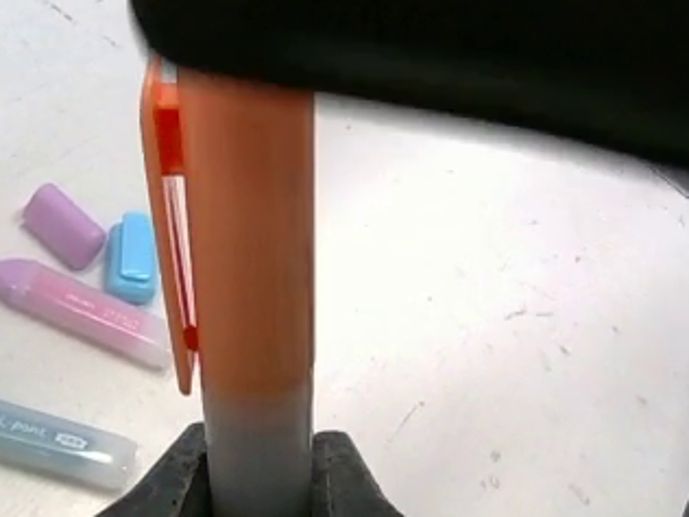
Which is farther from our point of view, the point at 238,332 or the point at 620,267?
the point at 620,267

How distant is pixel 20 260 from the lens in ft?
1.290

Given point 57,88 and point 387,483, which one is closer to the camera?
point 387,483

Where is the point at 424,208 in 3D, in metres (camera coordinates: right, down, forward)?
(0.049, -0.030, 0.546)

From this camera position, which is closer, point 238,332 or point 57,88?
point 238,332

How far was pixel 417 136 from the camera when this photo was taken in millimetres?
586

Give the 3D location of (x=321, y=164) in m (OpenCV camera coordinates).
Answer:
(-0.014, -0.056, 0.532)

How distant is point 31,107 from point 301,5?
0.448 metres

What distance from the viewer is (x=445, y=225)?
0.544m

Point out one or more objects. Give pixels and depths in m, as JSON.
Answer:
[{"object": "orange highlighter", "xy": [247, 238], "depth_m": 0.089}]

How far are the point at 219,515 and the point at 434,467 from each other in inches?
12.99

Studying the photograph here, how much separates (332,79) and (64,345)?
13.97 inches

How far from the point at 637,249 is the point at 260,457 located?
552 millimetres

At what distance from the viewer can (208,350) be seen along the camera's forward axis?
0.099 m

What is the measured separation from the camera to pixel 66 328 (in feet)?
1.282

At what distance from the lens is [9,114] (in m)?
0.458

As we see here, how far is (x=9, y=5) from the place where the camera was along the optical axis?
1.670ft

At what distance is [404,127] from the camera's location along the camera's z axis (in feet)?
1.929
